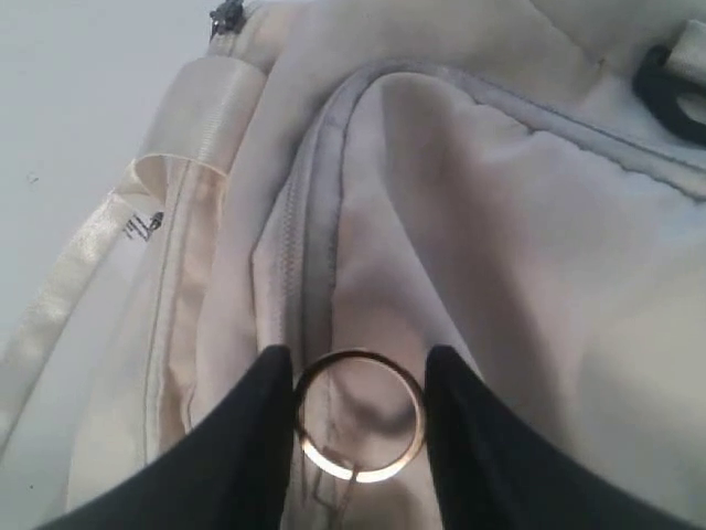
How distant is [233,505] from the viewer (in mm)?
67

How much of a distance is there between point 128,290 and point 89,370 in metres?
0.042

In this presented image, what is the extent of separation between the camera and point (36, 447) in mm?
257

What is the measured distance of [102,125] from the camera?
299 millimetres

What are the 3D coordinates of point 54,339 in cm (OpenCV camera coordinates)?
(-14.6, 4.9, 27.0)

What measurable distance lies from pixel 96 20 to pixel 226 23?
20.6 cm

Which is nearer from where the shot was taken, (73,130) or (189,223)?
(189,223)

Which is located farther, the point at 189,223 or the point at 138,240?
the point at 138,240

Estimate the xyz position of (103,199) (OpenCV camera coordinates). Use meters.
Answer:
(-0.130, -0.022, 0.287)

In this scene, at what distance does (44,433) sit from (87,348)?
42 mm

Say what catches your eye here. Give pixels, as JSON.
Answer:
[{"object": "gold metal ring", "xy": [353, 474]}]

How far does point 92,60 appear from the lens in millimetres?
313

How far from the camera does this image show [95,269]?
0.916 ft

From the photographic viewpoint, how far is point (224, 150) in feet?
0.494

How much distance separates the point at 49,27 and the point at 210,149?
244 millimetres

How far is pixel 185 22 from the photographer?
31.6 cm

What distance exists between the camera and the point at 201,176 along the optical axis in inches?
5.99
